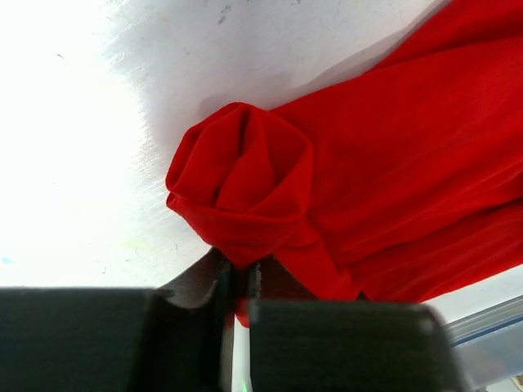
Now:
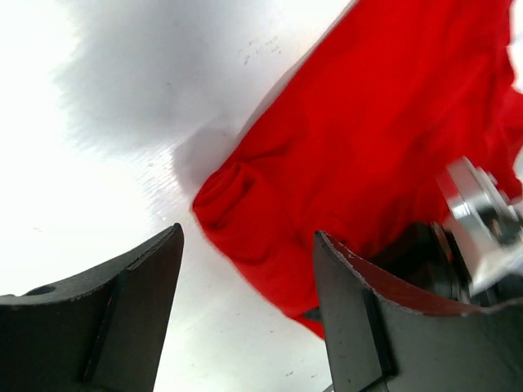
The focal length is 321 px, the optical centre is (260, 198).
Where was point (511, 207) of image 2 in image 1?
out of view
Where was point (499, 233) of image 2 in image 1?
out of view
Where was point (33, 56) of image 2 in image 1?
out of view
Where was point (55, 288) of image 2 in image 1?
on the gripper
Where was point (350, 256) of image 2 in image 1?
on the gripper
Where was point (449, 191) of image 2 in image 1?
moved
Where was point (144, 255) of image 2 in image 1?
on the gripper
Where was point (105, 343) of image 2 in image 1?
on the gripper
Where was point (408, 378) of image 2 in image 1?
on the gripper
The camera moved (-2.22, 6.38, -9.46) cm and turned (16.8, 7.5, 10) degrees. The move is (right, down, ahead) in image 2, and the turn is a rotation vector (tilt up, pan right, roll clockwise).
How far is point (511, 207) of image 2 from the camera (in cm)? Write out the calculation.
Same point in image 1: out of view, so can't triangulate
Depth by eye ≈ 18.3 cm
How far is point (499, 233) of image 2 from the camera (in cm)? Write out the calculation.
Same point in image 1: out of view, so can't triangulate
Depth by eye ≈ 18.8 cm
